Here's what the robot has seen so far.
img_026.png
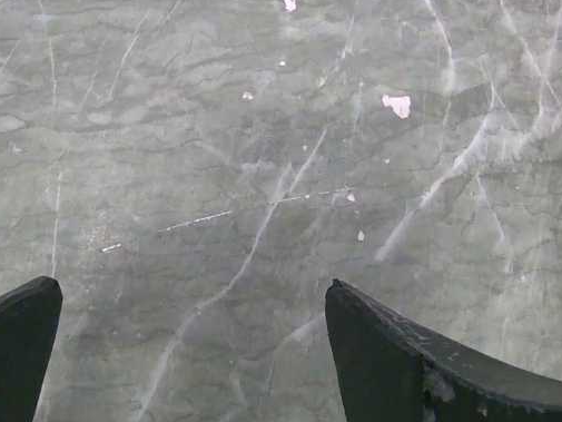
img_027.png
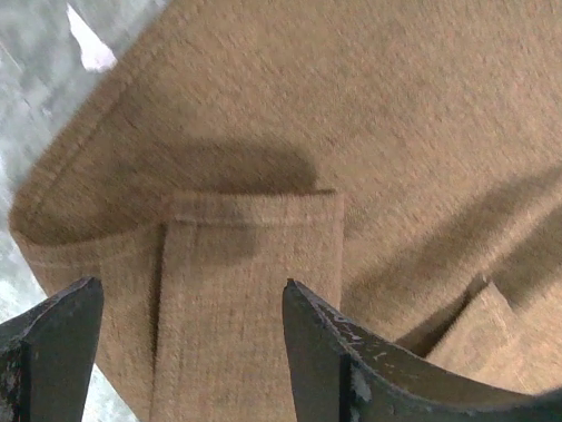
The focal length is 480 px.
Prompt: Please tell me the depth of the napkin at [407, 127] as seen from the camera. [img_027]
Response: roughly 22.1 centimetres

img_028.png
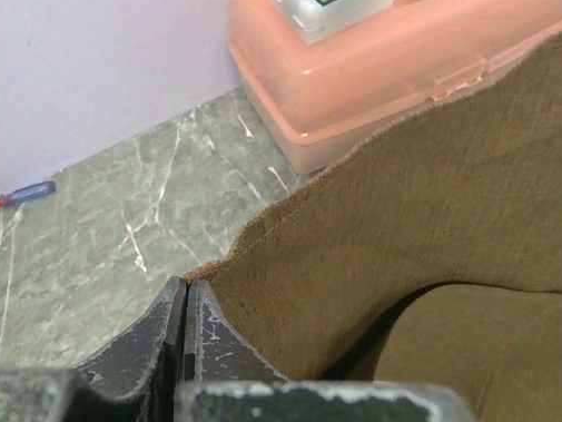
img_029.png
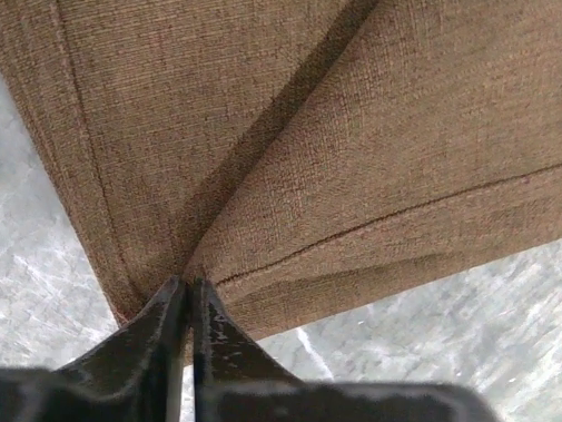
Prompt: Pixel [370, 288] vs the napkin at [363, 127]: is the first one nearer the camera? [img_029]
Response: no

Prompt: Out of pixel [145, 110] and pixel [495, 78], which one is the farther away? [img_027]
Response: pixel [495, 78]

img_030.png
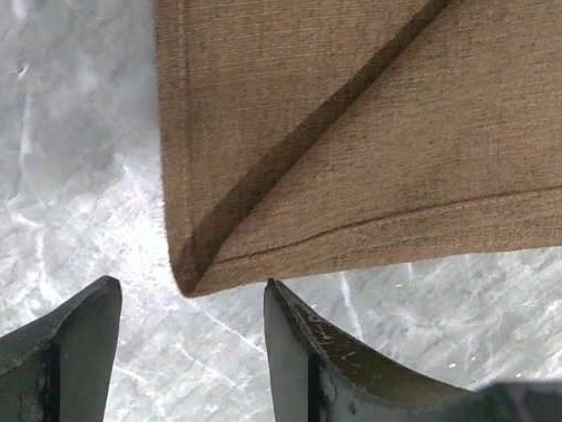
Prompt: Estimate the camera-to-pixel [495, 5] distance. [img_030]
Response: roughly 17.0 centimetres

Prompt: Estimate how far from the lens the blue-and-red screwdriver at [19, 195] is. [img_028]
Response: roughly 67.7 centimetres

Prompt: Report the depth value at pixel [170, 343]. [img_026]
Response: roughly 16.5 centimetres

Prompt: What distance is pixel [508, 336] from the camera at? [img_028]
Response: roughly 37.4 centimetres

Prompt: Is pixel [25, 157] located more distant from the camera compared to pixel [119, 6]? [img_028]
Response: yes

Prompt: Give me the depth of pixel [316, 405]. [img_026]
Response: roughly 16.5 centimetres

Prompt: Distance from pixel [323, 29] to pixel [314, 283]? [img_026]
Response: roughly 11.6 centimetres

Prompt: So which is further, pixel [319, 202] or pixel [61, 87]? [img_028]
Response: pixel [61, 87]

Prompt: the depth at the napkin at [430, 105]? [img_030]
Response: roughly 17.7 centimetres

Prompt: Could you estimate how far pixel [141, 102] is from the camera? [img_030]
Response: roughly 16.0 centimetres

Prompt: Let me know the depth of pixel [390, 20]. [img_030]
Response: roughly 16.7 centimetres

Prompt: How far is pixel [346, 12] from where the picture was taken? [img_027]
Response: roughly 19.6 centimetres

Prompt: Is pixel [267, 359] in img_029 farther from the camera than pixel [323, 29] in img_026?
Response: no

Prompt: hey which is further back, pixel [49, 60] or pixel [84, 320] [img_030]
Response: pixel [49, 60]

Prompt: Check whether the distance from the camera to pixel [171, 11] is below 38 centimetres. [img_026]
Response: yes

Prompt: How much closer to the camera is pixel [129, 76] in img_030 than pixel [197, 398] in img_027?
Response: 2.7 centimetres

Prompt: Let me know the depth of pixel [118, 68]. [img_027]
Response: roughly 15.8 centimetres

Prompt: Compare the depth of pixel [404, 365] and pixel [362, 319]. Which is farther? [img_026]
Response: pixel [362, 319]

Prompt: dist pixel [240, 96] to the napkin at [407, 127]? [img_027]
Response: roughly 7.9 centimetres

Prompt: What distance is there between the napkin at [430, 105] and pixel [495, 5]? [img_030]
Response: roughly 3.6 centimetres

